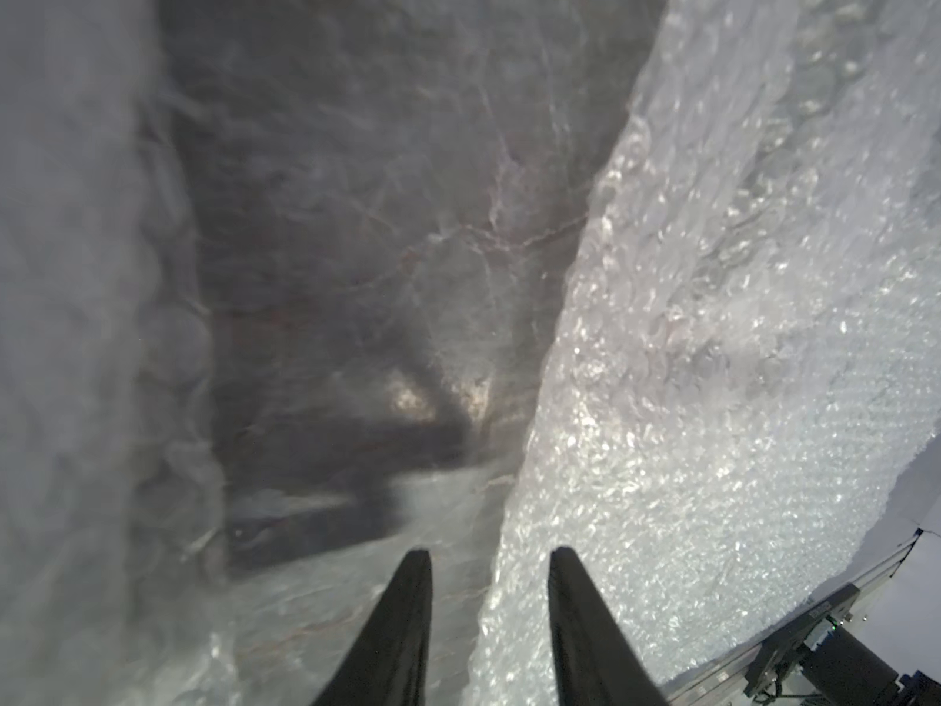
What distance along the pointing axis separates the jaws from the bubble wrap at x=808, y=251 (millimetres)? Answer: Approx. 71 millimetres.
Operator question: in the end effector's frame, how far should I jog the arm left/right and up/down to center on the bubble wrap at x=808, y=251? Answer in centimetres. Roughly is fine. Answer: 11 centimetres to the right, 5 centimetres up.
